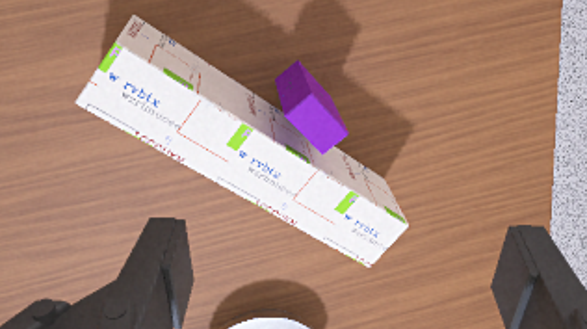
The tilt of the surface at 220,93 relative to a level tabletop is 90°.
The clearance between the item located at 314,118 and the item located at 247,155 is 8 millimeters.
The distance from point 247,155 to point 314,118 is 41 millimeters.
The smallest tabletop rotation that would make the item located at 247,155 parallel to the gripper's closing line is 37°.
